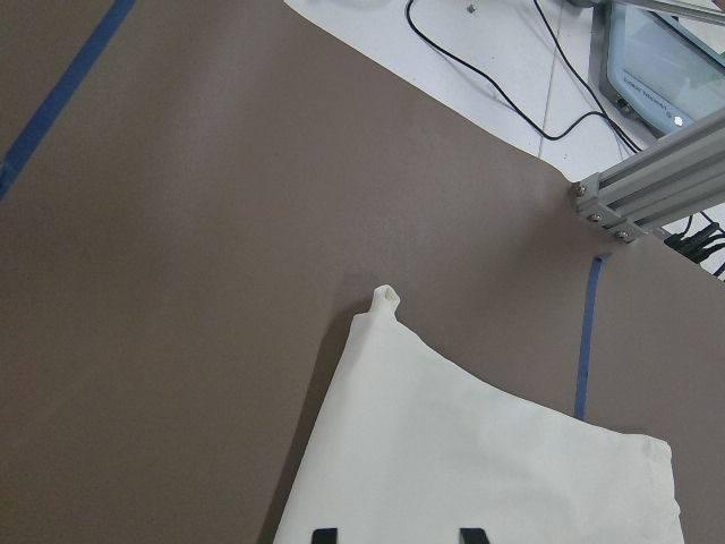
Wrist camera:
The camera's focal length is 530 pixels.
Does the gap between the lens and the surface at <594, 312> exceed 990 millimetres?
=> Nope
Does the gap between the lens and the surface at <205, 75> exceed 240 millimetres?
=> Yep
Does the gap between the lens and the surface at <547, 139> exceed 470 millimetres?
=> Yep
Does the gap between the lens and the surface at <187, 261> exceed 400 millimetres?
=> Nope
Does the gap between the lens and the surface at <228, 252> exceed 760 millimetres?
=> Nope
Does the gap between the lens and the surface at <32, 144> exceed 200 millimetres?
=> Yep
